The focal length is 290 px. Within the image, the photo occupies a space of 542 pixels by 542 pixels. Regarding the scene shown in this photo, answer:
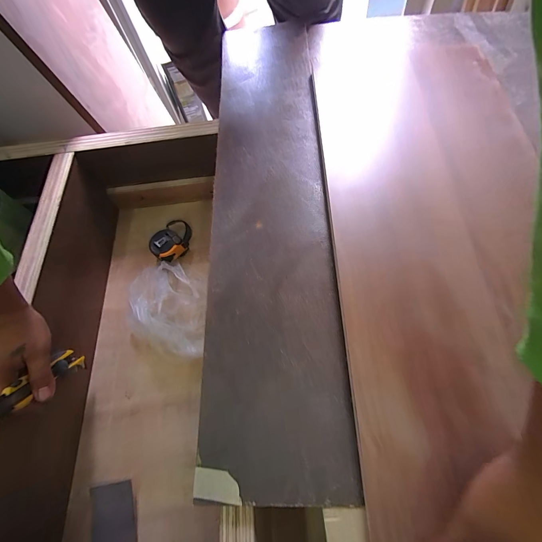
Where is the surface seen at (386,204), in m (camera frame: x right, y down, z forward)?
(0.146, -0.083, 0.369)

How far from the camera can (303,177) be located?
1.408 ft

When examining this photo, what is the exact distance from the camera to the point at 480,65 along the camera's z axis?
1.491 feet

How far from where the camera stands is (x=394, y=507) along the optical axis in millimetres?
252

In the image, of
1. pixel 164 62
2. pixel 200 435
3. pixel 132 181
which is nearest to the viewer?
pixel 200 435

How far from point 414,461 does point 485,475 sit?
0.063 metres

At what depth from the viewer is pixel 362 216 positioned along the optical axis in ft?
1.212

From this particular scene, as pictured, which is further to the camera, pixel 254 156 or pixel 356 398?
pixel 254 156

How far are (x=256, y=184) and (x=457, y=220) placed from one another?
266mm

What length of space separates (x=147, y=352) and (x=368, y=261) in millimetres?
400

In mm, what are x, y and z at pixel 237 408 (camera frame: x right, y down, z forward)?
(-36, 148, 315)

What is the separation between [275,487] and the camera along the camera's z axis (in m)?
0.283

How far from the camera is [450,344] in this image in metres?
0.299

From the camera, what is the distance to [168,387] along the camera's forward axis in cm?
48.8

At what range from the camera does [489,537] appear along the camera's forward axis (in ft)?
0.648

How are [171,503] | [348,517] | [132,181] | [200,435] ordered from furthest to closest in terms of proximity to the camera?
[132,181]
[171,503]
[200,435]
[348,517]

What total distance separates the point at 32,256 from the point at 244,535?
45.9 centimetres

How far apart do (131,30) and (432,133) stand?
84.8cm

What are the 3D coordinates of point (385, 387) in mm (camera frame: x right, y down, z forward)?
(113, 115, 289)

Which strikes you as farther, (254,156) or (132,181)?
(132,181)

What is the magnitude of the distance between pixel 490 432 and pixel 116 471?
0.486 meters

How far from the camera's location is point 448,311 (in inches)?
12.33
